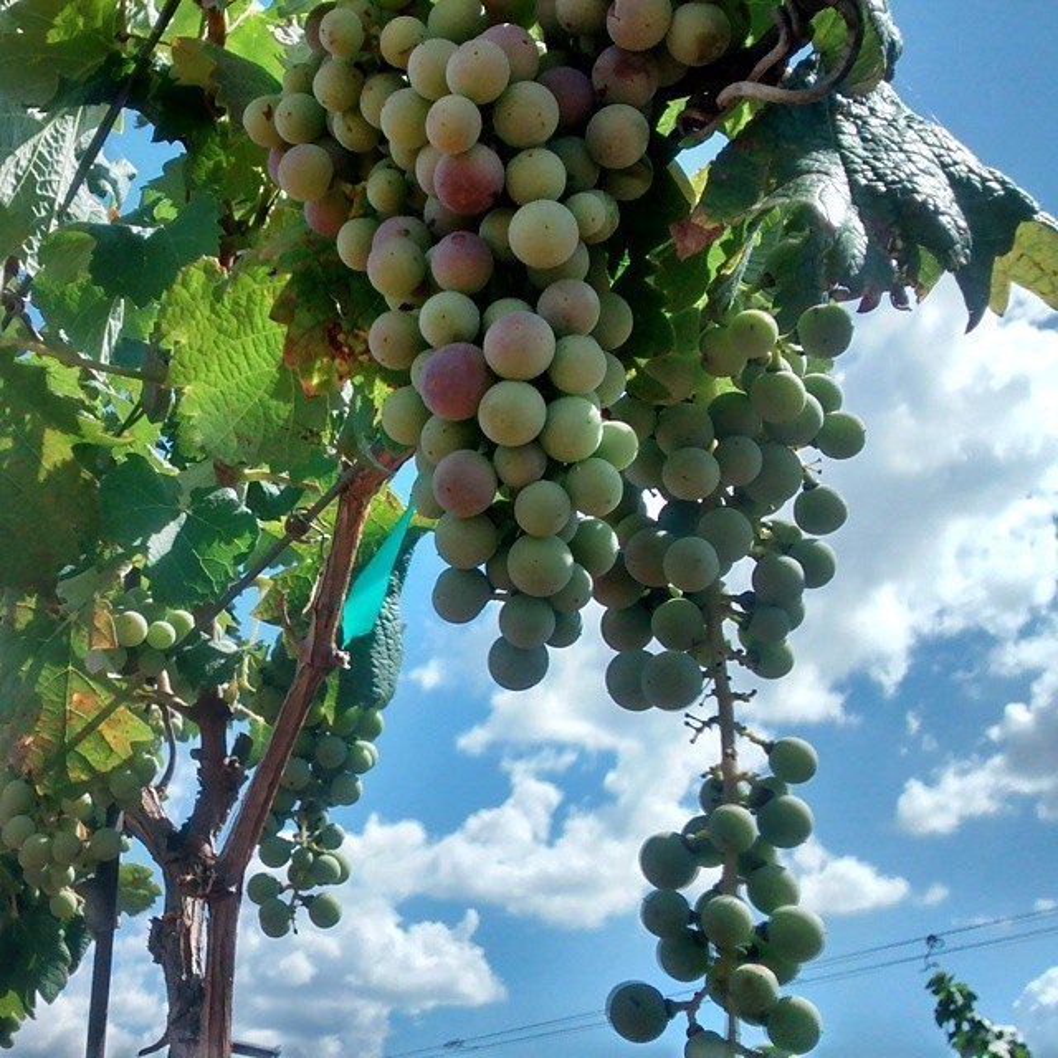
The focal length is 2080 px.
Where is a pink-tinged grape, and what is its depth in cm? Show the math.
Location: (455, 381)
Opposite edges: (442, 417), (468, 343)
Span in pixels = √((468 - 442)² + (417 - 343)²) = 78 px
Physical span ≈ 1.5 cm
Distance = focal length · physical span / span in pixels = 2080 · 1.5 / 78 = 40.0 cm
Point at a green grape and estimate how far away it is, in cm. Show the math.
Location: (519, 346)
Opposite edges: (485, 352), (554, 338)
Span in pixels = √((554 - 485)² + (352 - 338)²) = 70 px
Physical span ≈ 1.4 cm
Distance = focal length · physical span / span in pixels = 2080 · 1.4 / 70 = 41.6 cm
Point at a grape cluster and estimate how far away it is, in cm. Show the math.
Location: (731, 913)
Opposite edges: (701, 1055), (767, 744)
Span in pixels = √((767 - 701)² + (1055 - 744)²) = 318 px
Physical span ≈ 7.6 cm
Distance = focal length · physical span / span in pixels = 2080 · 7.6 / 318 = 49.7 cm
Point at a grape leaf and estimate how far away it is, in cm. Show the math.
Location: (870, 200)
Opposite edges: (718, 157), (1052, 293)
Span in pixels = √((1052 - 718)² + (293 - 157)²) = 361 px
Physical span ≈ 7.5 cm
Distance = focal length · physical span / span in pixels = 2080 · 7.5 / 361 = 43.2 cm
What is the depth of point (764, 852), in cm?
50.7
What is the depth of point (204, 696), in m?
0.874
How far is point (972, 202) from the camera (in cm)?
45.0
